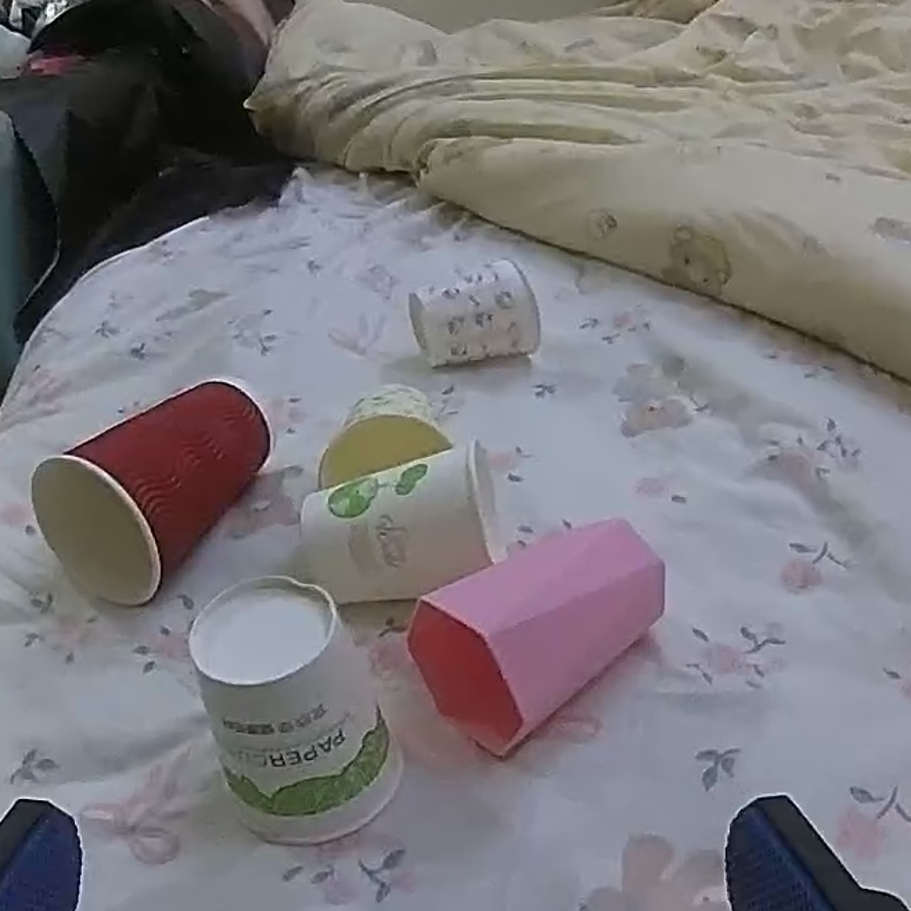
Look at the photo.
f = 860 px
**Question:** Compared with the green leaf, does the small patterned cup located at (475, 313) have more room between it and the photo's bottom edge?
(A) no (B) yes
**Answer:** B

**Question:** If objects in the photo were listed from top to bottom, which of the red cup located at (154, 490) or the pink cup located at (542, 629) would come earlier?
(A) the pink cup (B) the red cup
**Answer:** B

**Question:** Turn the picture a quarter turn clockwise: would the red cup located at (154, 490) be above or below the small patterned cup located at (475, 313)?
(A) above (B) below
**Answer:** A

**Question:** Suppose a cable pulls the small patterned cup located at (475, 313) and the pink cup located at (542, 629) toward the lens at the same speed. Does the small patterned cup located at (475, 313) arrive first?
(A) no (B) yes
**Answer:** A

